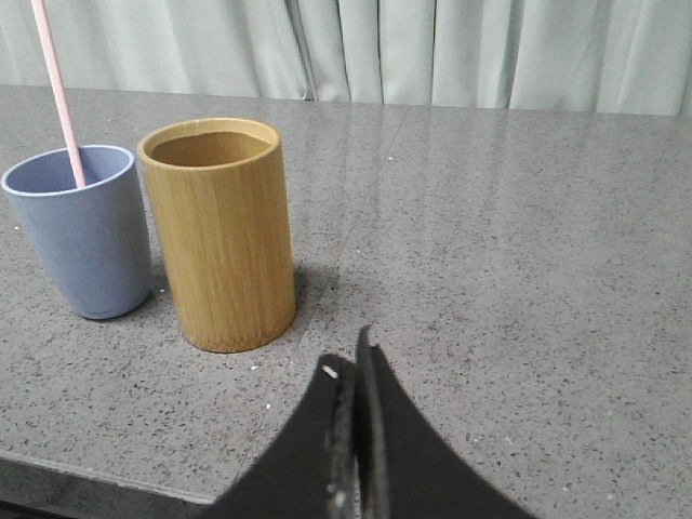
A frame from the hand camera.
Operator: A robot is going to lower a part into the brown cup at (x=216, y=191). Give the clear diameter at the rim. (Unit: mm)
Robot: 77
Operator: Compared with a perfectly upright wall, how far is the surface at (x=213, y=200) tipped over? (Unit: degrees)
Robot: 1
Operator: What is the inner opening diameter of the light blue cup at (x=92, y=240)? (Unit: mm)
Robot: 75
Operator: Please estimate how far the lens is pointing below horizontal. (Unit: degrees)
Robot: 33
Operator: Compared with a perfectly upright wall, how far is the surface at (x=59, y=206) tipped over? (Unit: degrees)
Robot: 3
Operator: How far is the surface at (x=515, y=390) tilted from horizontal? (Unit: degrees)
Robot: 0
